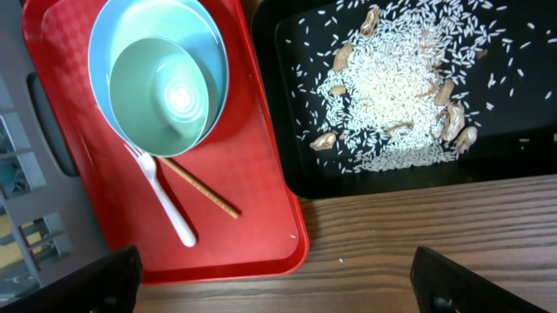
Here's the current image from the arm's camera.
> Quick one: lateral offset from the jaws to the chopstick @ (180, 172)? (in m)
0.120 to the left
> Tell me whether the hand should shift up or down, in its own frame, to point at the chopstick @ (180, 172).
down
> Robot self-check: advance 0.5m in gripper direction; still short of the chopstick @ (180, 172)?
no
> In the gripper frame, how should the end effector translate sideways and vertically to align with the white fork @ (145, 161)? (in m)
0.169 to the left / 0.086 down
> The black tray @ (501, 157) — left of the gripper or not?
no
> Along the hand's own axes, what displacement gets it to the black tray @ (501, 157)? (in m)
0.200 to the right / 0.034 down / 0.155 forward
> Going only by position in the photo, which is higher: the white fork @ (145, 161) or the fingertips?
the white fork @ (145, 161)
